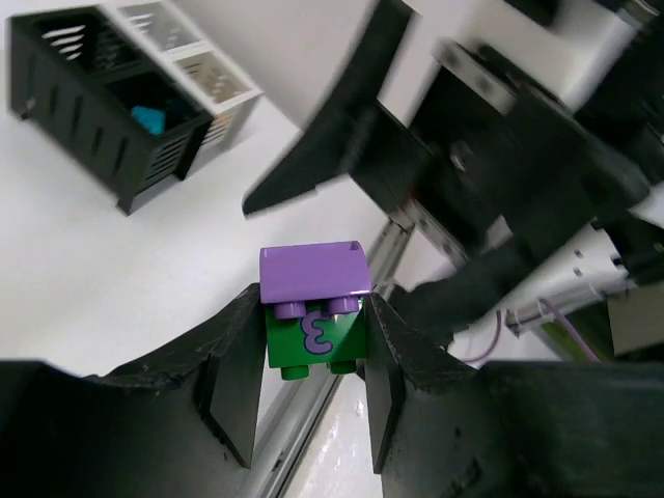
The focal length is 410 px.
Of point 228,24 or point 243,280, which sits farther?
point 228,24

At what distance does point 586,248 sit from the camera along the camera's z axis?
46.9cm

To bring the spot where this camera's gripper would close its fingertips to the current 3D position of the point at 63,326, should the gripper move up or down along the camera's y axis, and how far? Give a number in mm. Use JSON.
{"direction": "down", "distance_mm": 58}

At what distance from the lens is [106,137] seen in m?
0.44

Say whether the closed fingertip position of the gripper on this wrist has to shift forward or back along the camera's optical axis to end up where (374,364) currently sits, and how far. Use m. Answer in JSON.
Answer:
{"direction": "back", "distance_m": 0.043}

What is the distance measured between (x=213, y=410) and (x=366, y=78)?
6.42 inches

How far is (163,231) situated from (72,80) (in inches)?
7.57

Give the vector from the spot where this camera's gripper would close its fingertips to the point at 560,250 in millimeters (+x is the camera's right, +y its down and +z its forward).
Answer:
(95, -17, 8)

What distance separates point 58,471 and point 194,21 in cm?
93.3

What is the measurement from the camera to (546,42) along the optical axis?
0.17 m

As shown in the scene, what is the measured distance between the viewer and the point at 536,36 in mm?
168

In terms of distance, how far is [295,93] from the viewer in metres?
0.80

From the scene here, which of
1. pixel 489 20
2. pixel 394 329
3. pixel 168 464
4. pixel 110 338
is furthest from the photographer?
pixel 110 338

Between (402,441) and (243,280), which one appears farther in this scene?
(243,280)

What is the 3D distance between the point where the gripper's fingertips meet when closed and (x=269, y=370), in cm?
39.2

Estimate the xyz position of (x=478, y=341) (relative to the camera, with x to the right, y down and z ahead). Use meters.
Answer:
(0.279, 0.169, 0.771)

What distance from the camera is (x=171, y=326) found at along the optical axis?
46.9 cm

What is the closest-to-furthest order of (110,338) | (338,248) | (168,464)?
1. (168,464)
2. (338,248)
3. (110,338)

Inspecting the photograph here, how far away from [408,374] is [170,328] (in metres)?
0.45

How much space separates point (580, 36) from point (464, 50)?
0.05m

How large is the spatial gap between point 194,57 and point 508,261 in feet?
1.68

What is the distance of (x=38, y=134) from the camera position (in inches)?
19.39

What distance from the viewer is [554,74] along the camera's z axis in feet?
0.55

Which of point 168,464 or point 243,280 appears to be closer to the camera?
point 168,464

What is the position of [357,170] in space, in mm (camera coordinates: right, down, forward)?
(15, -49, 246)

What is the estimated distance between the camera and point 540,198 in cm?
16.2

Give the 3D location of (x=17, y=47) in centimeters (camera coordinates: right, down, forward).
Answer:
(-32.4, -21.2, 41.6)
